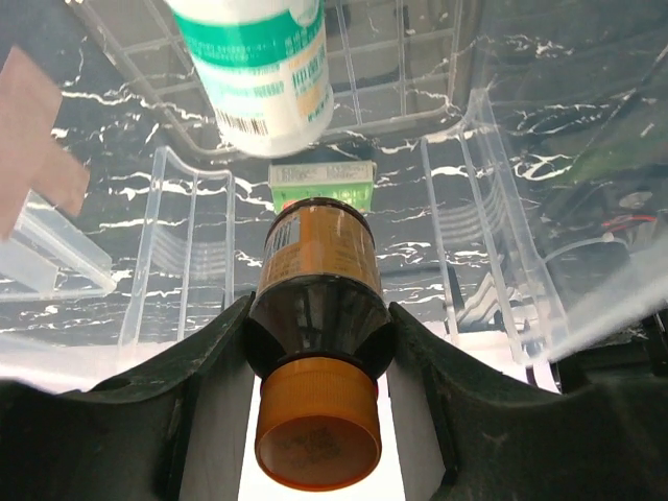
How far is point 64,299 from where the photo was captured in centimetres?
42.0

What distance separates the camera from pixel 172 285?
399mm

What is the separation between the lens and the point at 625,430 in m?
0.03

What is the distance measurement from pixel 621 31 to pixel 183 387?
0.683 feet

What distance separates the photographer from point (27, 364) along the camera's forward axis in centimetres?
62.2

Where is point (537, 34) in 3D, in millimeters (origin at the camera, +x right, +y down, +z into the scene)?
(86, -89, 165)

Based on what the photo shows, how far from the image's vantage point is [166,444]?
2.42 inches

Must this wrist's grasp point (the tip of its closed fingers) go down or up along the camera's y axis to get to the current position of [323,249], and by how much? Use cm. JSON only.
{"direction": "up", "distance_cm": 2.0}

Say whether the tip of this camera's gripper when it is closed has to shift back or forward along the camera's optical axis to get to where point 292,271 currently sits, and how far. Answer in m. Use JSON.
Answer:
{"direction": "back", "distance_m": 0.031}

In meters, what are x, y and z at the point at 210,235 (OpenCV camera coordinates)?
(-0.088, -0.014, 0.309)

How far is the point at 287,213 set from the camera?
0.520 feet

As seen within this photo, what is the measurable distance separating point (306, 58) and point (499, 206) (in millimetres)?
220

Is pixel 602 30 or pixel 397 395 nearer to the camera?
pixel 397 395

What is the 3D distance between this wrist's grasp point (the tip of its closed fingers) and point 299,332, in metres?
0.05

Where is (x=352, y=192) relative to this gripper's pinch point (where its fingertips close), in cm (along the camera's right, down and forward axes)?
(1.6, -5.3, 7.9)

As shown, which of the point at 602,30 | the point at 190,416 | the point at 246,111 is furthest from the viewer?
the point at 602,30

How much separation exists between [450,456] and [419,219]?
25.1 cm

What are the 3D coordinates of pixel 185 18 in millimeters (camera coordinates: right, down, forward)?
(-36, -60, 103)

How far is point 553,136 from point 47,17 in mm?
241

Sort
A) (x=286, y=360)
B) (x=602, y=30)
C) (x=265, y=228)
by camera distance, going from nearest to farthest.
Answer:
(x=286, y=360) < (x=602, y=30) < (x=265, y=228)

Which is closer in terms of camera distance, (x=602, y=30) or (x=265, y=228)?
(x=602, y=30)

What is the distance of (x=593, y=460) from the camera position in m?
0.04

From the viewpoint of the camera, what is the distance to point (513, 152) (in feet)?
0.78

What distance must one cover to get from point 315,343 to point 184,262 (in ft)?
0.92

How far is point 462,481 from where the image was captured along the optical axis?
0.215 ft

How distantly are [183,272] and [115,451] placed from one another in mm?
336

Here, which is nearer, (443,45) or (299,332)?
(299,332)
